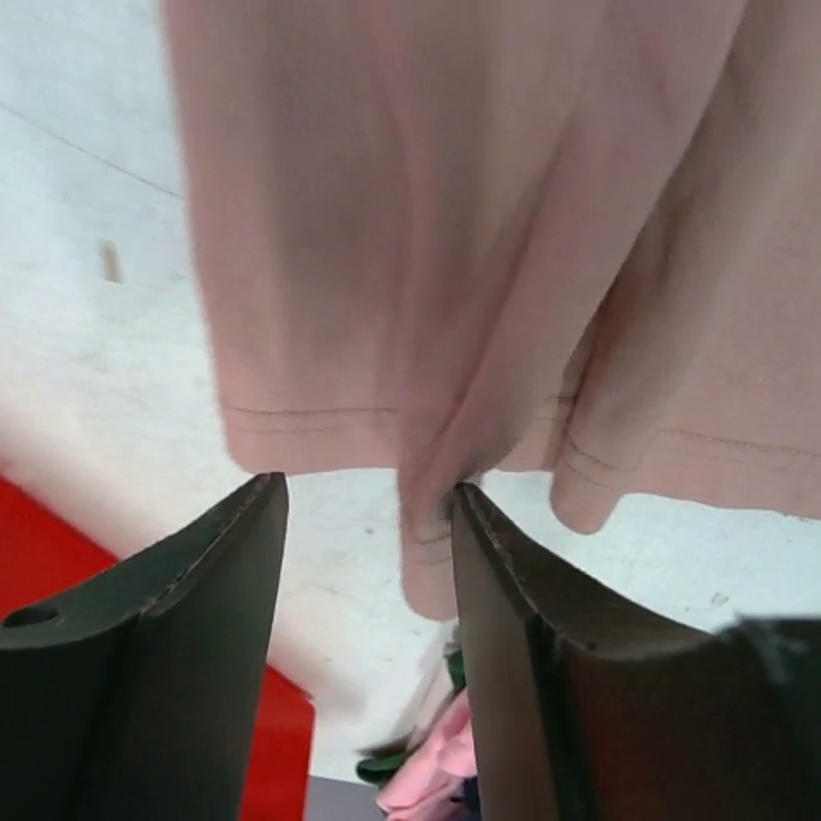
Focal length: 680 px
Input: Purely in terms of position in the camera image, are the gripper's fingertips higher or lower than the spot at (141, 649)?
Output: higher
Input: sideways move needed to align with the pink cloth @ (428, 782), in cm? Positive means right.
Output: 2.5
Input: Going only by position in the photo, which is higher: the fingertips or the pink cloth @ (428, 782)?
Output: the fingertips
